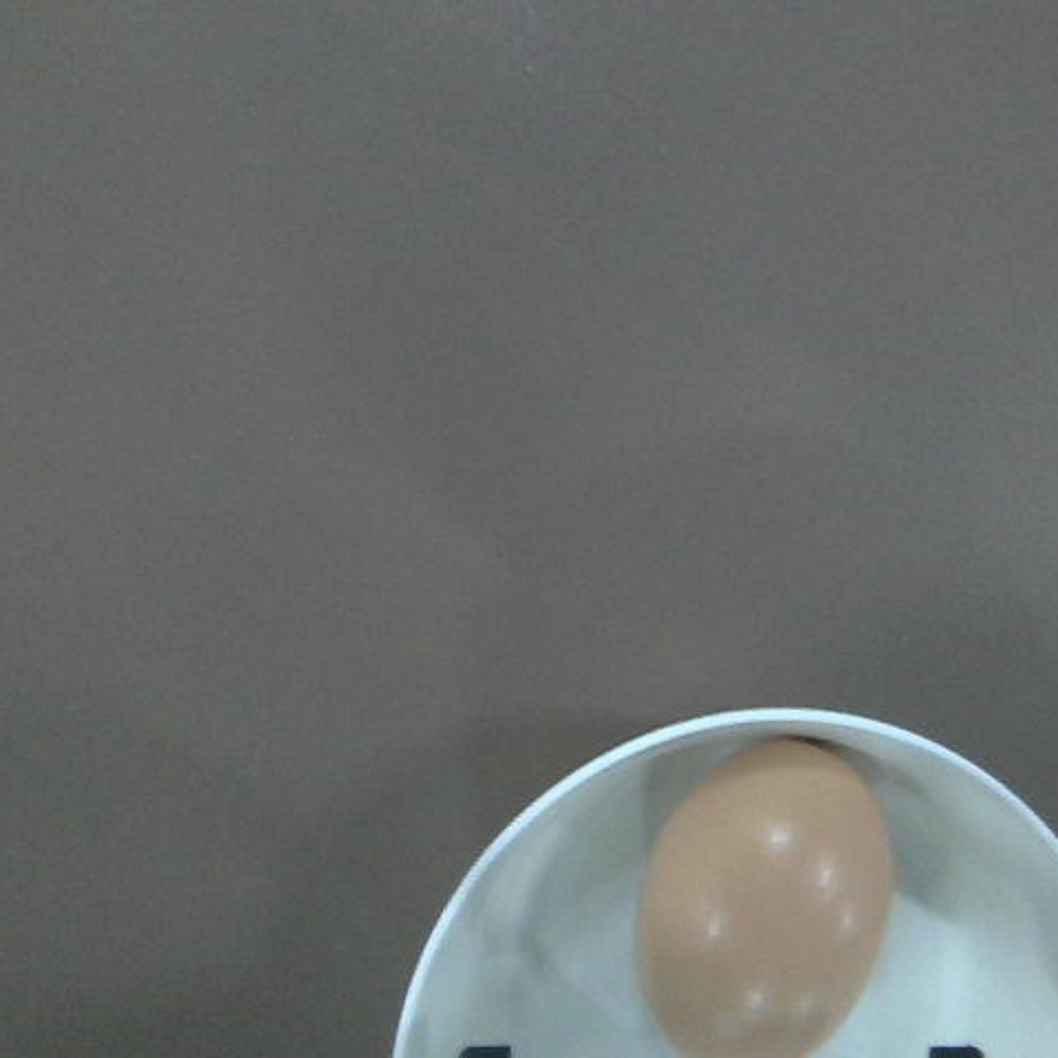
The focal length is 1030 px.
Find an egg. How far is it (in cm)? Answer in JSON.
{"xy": [770, 876], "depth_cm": 17.3}
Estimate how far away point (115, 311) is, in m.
0.203
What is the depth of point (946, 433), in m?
0.216
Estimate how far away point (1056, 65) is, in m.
0.222
